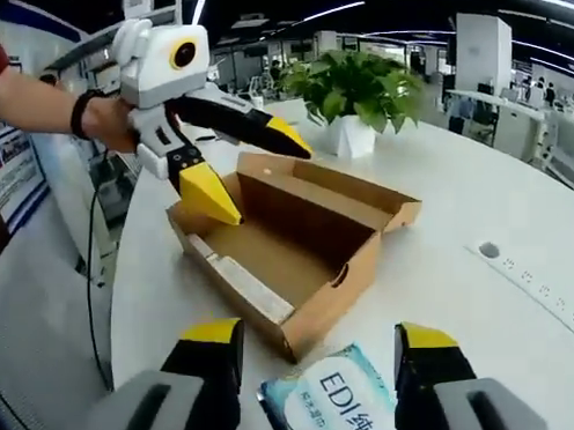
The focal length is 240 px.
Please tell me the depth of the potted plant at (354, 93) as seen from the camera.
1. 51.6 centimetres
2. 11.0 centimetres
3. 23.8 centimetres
1
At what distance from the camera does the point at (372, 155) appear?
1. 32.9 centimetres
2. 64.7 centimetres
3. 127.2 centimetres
2
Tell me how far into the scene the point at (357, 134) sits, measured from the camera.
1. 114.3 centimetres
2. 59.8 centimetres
2
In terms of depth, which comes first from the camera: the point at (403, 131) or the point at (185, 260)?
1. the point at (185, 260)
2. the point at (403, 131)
1
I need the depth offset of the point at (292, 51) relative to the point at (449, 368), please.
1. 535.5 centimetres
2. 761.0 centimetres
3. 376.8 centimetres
1
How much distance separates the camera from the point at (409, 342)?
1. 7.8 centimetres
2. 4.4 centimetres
1
